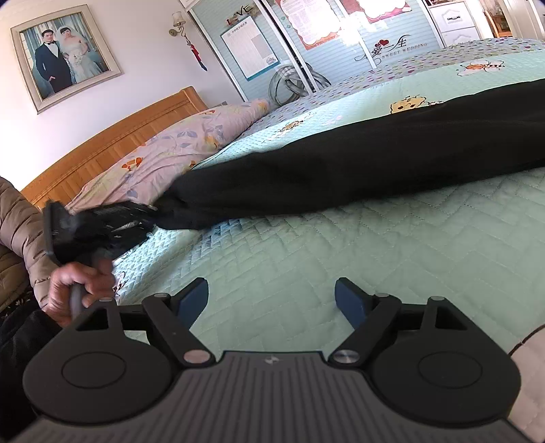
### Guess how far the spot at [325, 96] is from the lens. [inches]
41.8 inches

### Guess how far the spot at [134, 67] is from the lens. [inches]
59.9 inches

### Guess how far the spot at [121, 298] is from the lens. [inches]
14.1 inches

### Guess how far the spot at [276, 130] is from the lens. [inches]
33.3 inches

